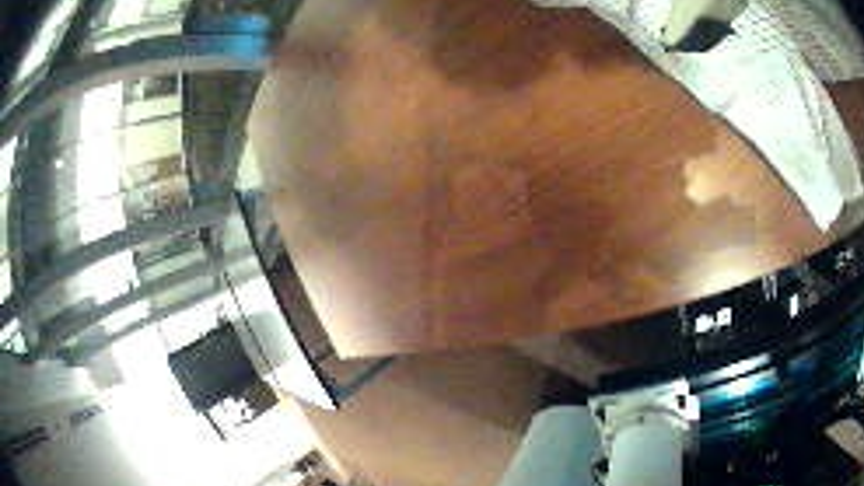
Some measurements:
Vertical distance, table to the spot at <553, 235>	0.0 cm
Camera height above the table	22.5 cm
